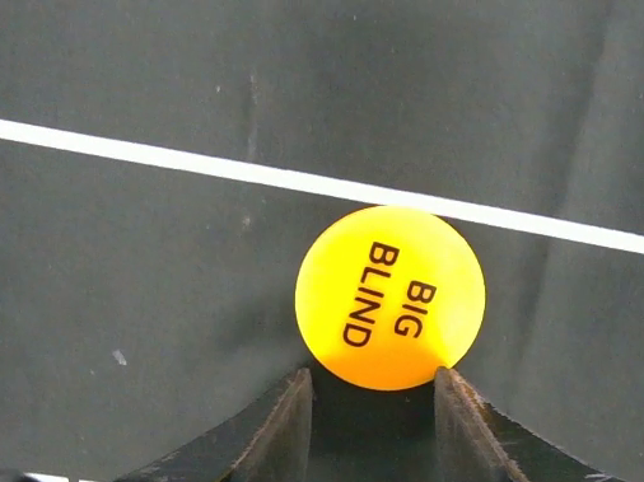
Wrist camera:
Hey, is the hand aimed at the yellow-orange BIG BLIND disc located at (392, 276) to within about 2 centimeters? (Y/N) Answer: N
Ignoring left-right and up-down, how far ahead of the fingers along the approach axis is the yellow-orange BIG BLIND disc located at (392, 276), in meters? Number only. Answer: 0.018
